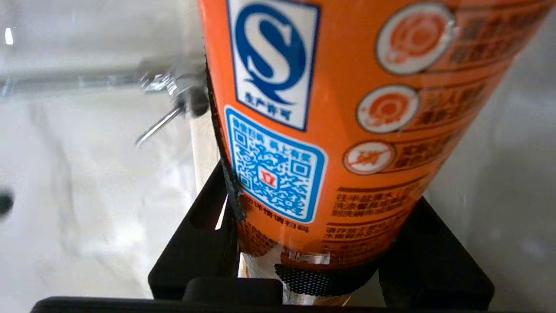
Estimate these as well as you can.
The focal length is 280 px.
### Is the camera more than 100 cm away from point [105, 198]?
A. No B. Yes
A.

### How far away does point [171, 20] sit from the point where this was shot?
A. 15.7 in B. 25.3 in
A.

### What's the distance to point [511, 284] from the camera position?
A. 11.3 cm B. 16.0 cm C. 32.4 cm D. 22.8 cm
C.

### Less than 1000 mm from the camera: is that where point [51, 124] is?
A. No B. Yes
B.

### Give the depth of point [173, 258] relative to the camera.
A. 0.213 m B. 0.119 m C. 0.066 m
C.

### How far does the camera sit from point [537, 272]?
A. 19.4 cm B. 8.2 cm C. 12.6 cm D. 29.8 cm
D.

